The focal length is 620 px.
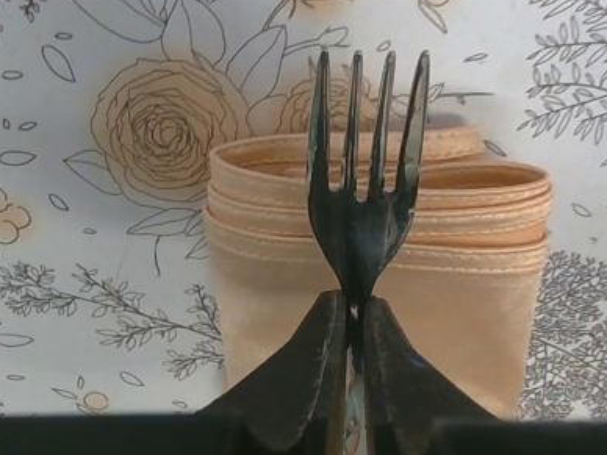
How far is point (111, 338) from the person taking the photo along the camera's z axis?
0.624 feet

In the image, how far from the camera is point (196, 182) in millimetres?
170

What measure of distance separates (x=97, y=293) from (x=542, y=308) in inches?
5.47

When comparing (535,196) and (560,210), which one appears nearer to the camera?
(535,196)

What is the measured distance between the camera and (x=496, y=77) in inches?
6.37

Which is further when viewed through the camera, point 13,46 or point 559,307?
point 559,307

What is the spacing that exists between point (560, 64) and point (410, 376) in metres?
0.110

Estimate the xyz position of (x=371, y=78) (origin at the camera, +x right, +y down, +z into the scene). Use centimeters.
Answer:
(1.8, -3.9, 16.0)

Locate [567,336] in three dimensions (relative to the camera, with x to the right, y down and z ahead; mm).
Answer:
(91, 38, 203)

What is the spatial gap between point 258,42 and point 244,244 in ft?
0.165

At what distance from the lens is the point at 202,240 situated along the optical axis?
17.8 centimetres

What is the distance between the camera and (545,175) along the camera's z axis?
0.486 feet

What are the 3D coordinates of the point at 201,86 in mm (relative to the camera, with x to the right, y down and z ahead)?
(-26, -36, 159)

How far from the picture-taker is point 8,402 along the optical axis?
198 mm

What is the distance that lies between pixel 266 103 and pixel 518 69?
0.068 m

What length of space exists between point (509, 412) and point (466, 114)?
0.304 feet

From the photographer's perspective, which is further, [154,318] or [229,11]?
[154,318]

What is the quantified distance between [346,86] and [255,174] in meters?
0.036

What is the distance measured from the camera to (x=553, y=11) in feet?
0.509

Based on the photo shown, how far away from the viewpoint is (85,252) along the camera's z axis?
0.177 meters

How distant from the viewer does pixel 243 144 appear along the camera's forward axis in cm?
16.1
